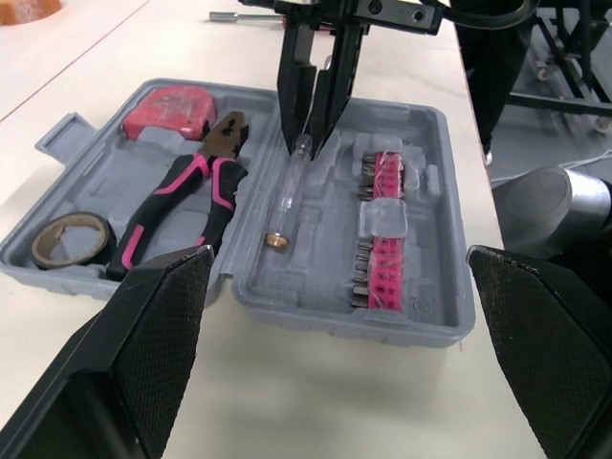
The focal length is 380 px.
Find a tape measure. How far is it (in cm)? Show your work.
Pixel: (170, 109)
Edges: (130, 111), (216, 113)
Span in the image = sqrt((216 - 130)^2 + (113 - 111)^2) = 86 px
Physical span ≈ 6.4 cm
Distance = focal length * physical span / span in the image = 380 * 6.4 / 86 = 28.3 cm
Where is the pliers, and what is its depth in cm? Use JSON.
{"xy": [172, 196], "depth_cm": 23.4}
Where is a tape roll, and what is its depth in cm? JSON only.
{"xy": [72, 240], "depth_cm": 21.6}
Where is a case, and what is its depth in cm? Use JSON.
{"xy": [344, 320], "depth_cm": 17.7}
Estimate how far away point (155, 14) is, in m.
0.457
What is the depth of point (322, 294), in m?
0.199
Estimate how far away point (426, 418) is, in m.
0.163
